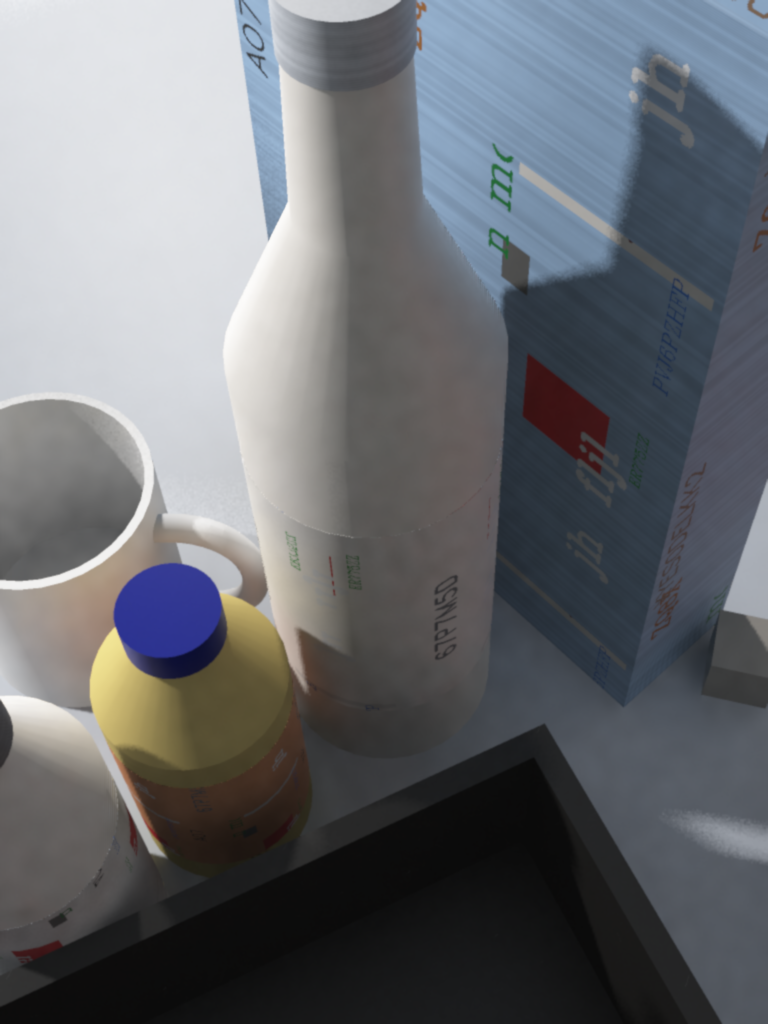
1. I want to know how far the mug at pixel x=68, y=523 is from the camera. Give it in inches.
22.2 in
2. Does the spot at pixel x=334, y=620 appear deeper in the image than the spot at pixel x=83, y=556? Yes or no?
No
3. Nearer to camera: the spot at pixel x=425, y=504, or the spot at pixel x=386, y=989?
The spot at pixel x=425, y=504
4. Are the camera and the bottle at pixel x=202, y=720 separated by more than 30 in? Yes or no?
No
